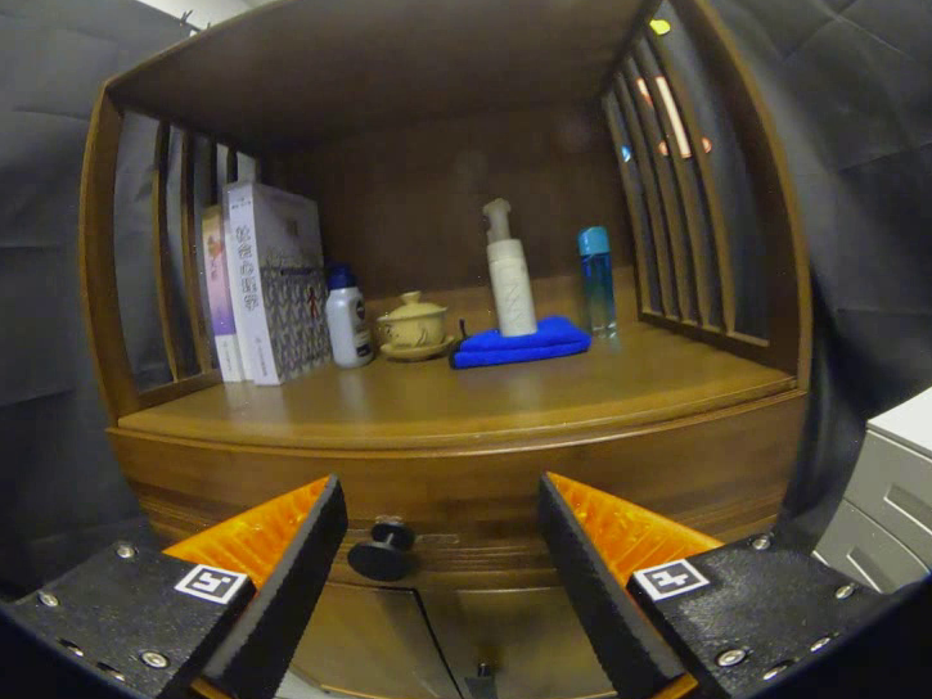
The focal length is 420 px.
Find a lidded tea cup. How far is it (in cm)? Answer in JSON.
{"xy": [413, 325], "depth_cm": 46.6}
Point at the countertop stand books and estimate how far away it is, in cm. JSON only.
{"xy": [266, 284], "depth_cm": 41.8}
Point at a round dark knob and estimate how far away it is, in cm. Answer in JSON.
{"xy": [382, 553], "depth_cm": 19.5}
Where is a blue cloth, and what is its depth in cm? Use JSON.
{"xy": [519, 343], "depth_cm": 40.5}
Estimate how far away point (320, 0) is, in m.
0.244
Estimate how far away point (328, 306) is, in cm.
47.4
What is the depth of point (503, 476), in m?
0.214
